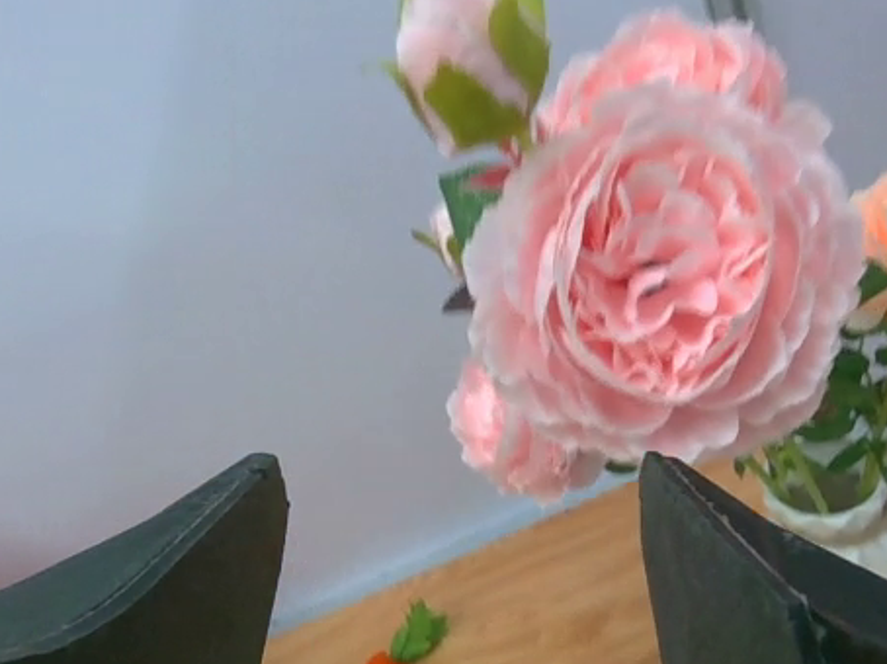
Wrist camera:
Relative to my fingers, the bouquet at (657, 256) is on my right.
